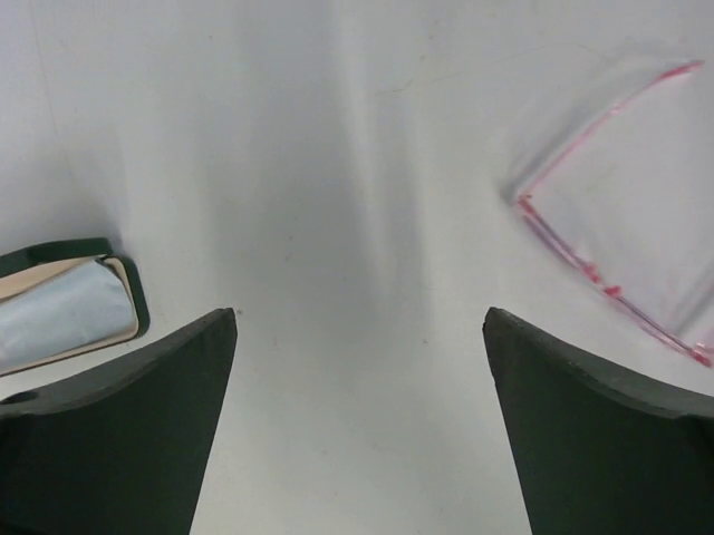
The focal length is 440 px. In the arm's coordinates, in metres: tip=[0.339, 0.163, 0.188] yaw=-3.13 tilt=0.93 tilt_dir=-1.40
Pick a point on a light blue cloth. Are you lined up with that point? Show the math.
Light blue cloth: at (83, 307)
Spot straight below the gripper: (412, 300)
Error right in the picture ≈ -0.273 m
Error up in the picture ≈ -0.007 m
Picture right, in the arm's axes = (cos(yaw), sin(yaw)) = (cos(-3.13), sin(-3.13)) = (-1.000, -0.012)
Picture up, in the arm's axes = (-sin(yaw), cos(yaw)) = (0.012, -1.000)
Move = error right * picture right + error up * picture up = -0.273 * (-1.000, -0.012) + (-0.007) * (0.012, -1.000) = (0.273, 0.010) m
Target = tip + move = (0.339, 0.163) + (0.273, 0.010) = (0.612, 0.173) m
Distance to move = sqrt(0.273^2 + 0.010^2) = 0.273 m
Lined up (within 0.02 m)? 0.273 >= 0.02, so no
